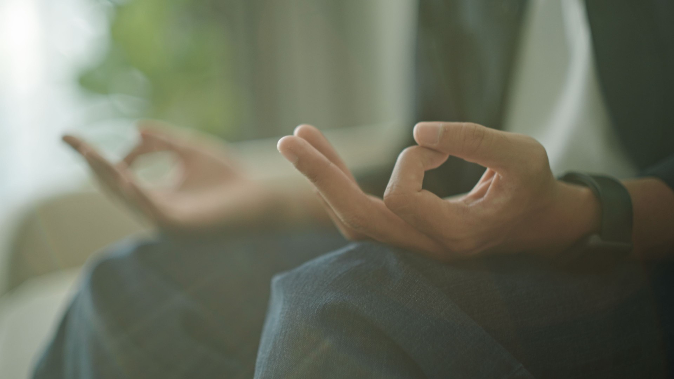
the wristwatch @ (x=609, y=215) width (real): 0.036 meters
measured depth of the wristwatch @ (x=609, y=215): 0.267 meters
